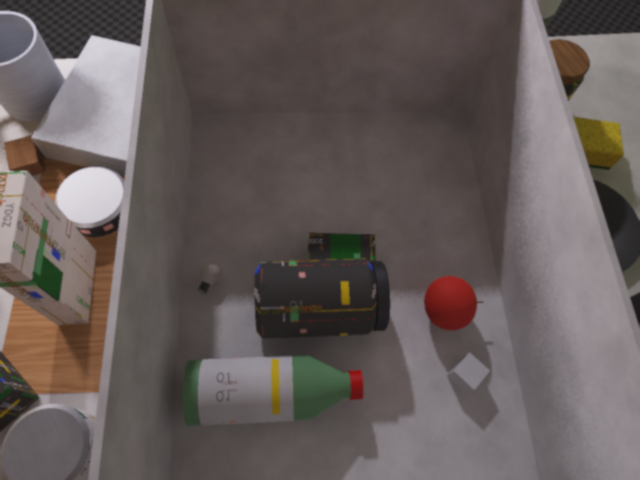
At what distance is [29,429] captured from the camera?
0.446m

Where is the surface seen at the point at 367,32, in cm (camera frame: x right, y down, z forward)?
(5.6, -24.4, 60.8)

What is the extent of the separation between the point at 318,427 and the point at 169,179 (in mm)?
315

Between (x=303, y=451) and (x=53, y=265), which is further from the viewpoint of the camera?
(x=303, y=451)

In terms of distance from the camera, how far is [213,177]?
2.242 feet

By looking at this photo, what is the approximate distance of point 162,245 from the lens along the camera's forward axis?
0.528m

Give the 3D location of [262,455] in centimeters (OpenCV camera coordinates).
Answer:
(-6.1, 22.7, 54.5)

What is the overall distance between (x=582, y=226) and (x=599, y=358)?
114mm

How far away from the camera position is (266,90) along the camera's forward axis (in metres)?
0.689

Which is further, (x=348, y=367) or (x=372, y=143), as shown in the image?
(x=372, y=143)

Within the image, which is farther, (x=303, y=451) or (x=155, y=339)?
(x=303, y=451)

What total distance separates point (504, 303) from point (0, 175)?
551 millimetres

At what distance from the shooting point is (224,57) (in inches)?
24.88

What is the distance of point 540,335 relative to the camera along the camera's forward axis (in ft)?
1.769

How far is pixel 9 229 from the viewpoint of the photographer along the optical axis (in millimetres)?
443

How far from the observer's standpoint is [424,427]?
56.5 centimetres

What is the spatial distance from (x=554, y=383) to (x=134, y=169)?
44.5 centimetres
